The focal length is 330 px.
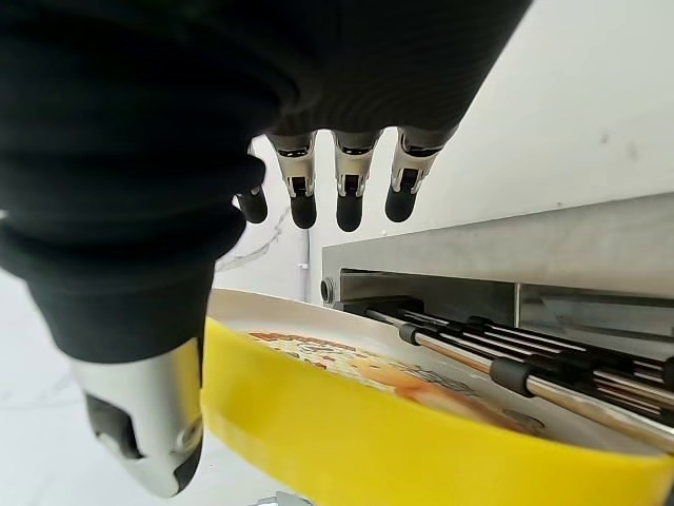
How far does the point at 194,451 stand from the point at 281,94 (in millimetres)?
84

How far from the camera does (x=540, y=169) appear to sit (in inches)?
6.01

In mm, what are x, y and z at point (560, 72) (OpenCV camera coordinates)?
(101, -83, 140)

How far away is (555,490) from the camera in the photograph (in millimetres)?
77

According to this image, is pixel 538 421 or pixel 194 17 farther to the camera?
pixel 538 421

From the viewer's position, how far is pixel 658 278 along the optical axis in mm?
96

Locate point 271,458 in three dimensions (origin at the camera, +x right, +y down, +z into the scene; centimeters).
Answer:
(-1.5, 5.7, 10.1)

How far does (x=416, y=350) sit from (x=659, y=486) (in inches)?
4.86

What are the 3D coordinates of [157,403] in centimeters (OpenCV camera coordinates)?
(-3.4, 2.8, 6.9)

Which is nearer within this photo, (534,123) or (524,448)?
(524,448)

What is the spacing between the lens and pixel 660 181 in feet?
0.351

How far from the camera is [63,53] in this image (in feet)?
0.123

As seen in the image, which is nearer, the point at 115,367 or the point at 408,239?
the point at 115,367

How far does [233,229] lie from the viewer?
0.065 metres

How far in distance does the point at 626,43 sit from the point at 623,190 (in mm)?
51

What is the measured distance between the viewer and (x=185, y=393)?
7.3 cm

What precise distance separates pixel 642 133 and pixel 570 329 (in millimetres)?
87

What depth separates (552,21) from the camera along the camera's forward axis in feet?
0.464

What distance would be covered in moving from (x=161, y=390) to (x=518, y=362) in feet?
0.416

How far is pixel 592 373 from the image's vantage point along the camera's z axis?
0.395 ft

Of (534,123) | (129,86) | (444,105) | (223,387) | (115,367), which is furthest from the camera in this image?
(534,123)

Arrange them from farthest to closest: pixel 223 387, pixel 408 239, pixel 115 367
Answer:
1. pixel 408 239
2. pixel 223 387
3. pixel 115 367
